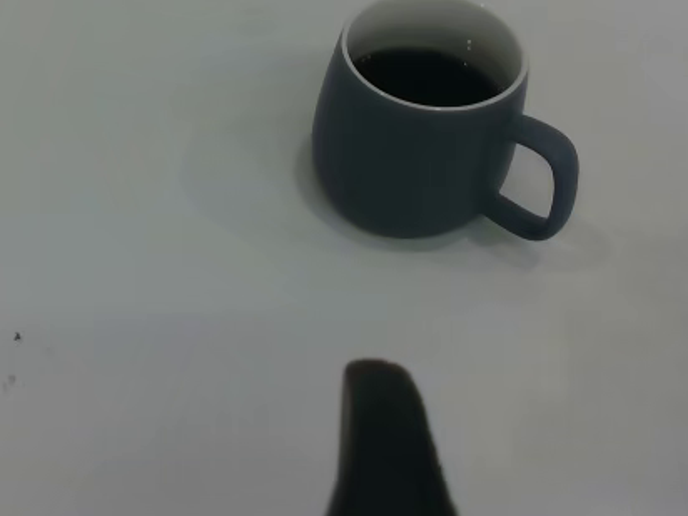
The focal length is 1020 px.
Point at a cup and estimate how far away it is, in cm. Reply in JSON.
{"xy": [409, 169], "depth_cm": 44.6}
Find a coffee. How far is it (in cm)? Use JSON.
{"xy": [428, 77], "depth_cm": 49.6}
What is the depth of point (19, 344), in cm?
44.9
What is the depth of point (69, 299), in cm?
46.6
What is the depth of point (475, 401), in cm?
42.9
